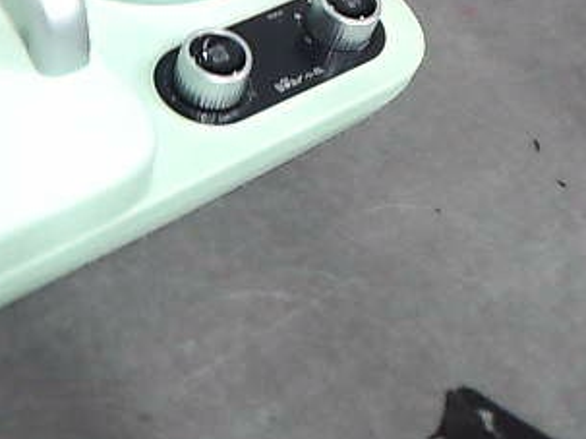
Prompt: Could you check which is nearer to the camera, the point at (248, 39) or the point at (58, 89)?
Response: point at (58, 89)

Prompt: How much farther off is the point at (488, 287) than the point at (26, 314)? Report lengths in m. Leave out the unit.
Response: 0.085

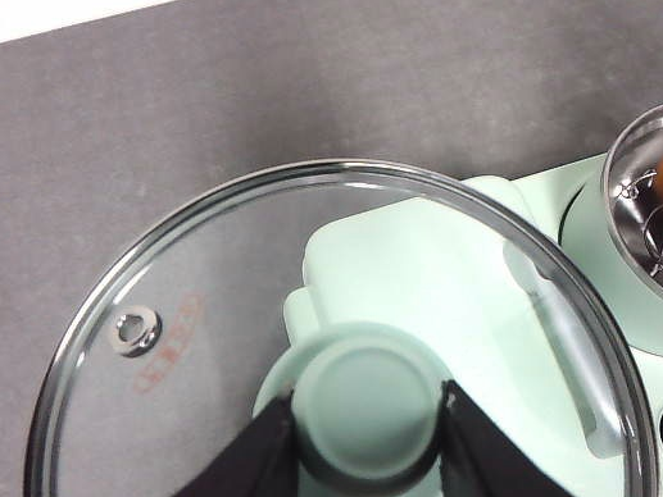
Prompt: Could you check which is nearer to the camera, the point at (434, 190) or the point at (658, 131)?
Response: point at (434, 190)

Prompt: How much farther off is the point at (412, 1) than the point at (42, 305)? Report lengths in m. Leave out the unit.
Response: 0.112

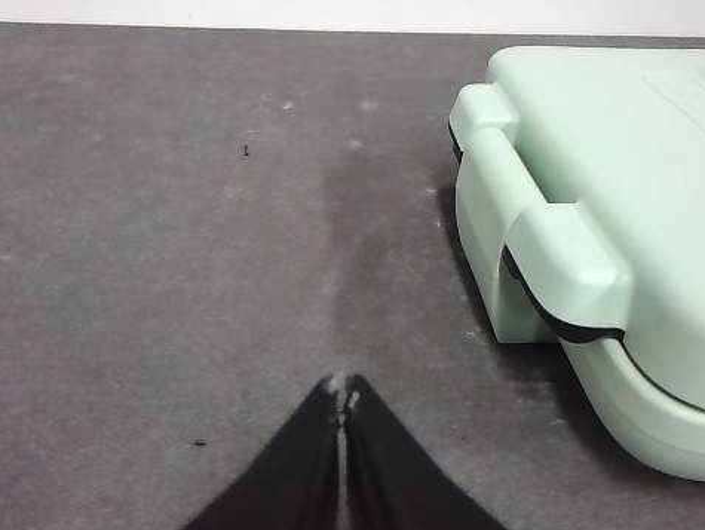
Prompt: Could you check which is nearer to the camera, the point at (253, 34) or the point at (66, 414)?
Response: point at (66, 414)

Prompt: How much farther off is the point at (524, 69) than the point at (199, 364)? Report lengths in m. Leave out the unit.
Response: 0.065

